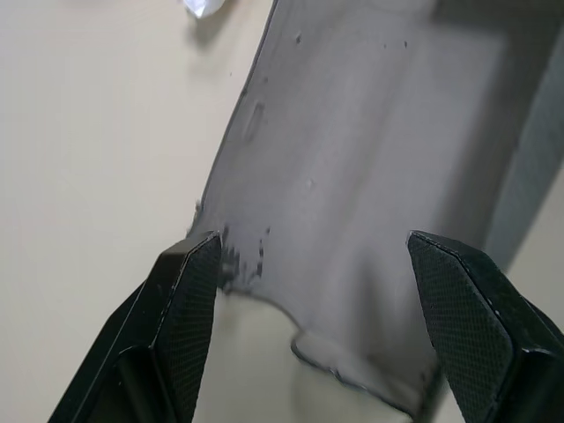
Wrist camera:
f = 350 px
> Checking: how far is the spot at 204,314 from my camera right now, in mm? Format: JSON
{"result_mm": 82}
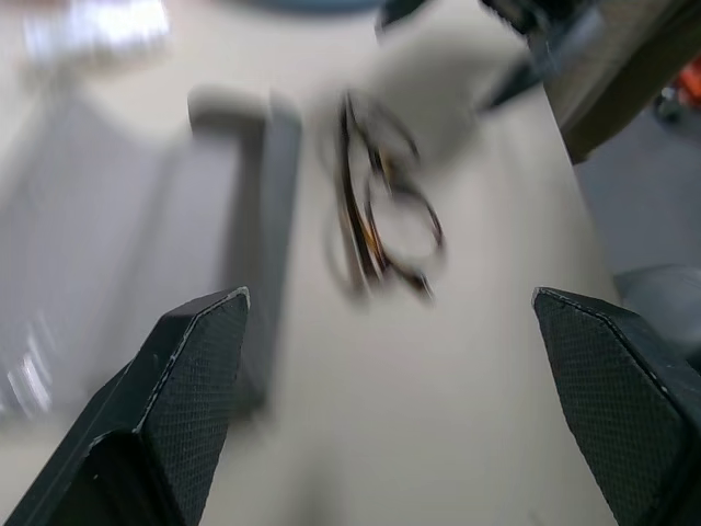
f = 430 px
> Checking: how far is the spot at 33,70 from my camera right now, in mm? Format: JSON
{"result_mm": 266}
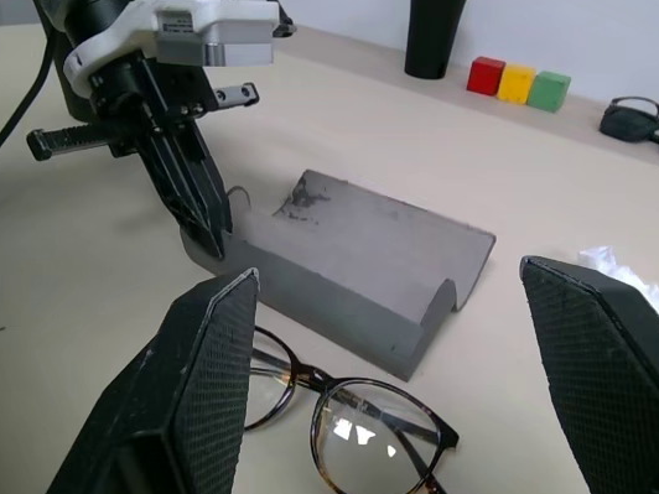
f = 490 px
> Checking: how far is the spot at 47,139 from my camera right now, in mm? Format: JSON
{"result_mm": 238}
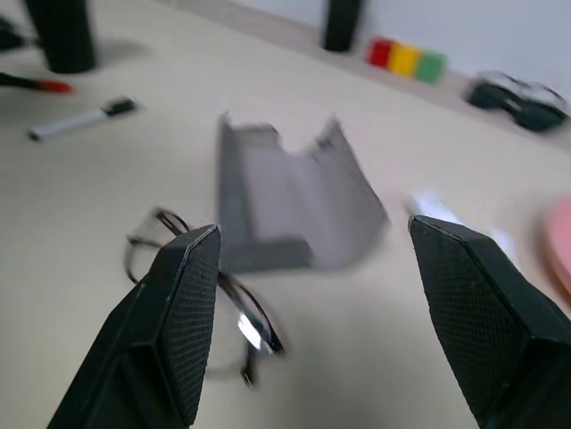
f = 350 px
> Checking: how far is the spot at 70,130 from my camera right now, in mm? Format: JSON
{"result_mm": 337}
